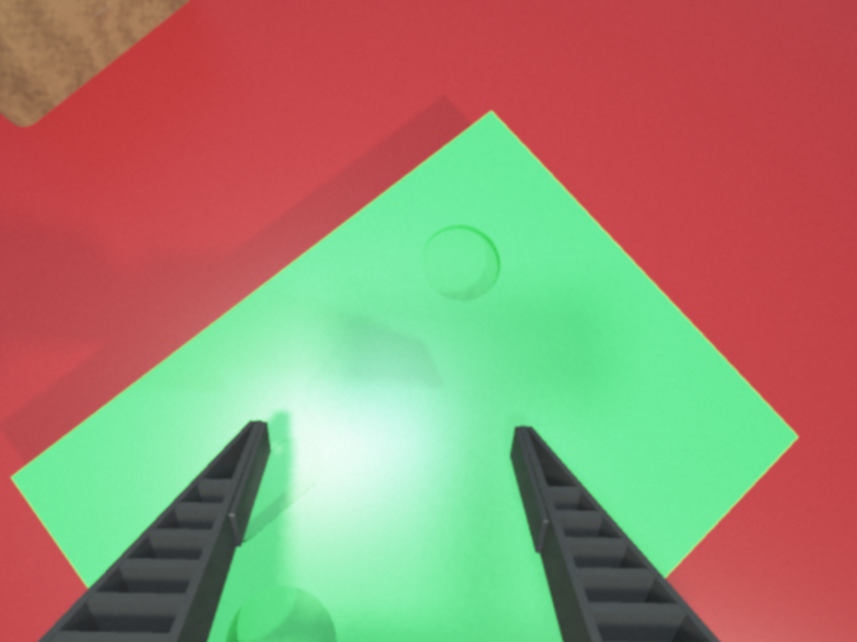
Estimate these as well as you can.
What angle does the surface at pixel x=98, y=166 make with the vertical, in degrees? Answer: 90 degrees.
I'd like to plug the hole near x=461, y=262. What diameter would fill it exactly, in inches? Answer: 1.1 in.
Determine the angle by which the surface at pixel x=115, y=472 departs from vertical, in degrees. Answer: 90 degrees.
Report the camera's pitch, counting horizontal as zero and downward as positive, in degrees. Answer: 78 degrees.
